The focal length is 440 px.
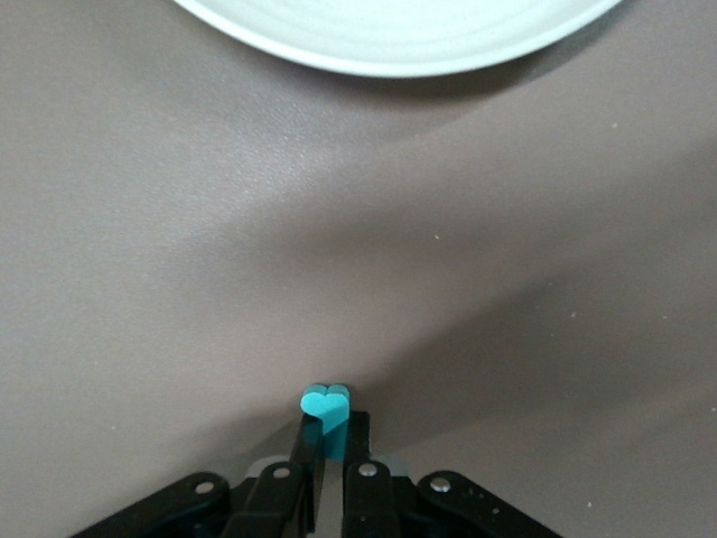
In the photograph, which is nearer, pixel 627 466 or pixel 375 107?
pixel 375 107

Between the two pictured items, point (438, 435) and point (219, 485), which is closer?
point (219, 485)

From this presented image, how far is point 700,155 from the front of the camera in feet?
0.485

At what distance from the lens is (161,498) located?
4.14 inches

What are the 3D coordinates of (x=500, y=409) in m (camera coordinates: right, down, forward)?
(0.051, 0.050, 0.159)

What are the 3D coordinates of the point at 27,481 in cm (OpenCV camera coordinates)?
(-12.0, 7.5, 15.5)

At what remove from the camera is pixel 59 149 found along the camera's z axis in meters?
0.139

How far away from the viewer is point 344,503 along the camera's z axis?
106 millimetres

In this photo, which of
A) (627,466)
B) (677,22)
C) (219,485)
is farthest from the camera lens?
(627,466)

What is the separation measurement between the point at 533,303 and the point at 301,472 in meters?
0.096

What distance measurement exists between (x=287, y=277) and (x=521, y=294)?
82mm

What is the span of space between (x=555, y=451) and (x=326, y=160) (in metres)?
0.135

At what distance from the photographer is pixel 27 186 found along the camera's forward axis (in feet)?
0.461

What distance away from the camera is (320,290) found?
15.0 cm

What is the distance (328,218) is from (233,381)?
0.219 feet

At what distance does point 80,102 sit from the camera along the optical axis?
0.137 metres

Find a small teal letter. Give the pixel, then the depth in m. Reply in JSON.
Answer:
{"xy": [325, 402], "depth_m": 0.147}

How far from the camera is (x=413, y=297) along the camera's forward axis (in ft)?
0.496
